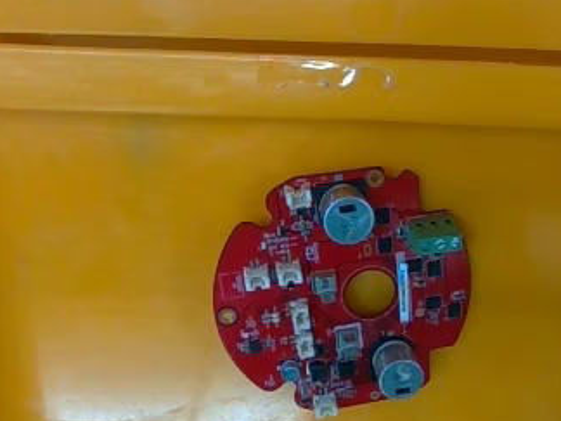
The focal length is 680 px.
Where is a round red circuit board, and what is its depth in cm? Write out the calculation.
Pixel: (281, 302)
Opposite edges: (218, 320), (466, 258)
Apparent size = √((466 − 218)² + (320 − 258)²) = 256 px
True size ≈ 9.0 cm
Distance from the camera = focal length × true size ÷ apparent size = 680 × 9.0 ÷ 256 = 23.9 cm
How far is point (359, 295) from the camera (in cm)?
24.7
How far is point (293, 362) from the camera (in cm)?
24.6
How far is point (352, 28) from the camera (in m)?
0.155
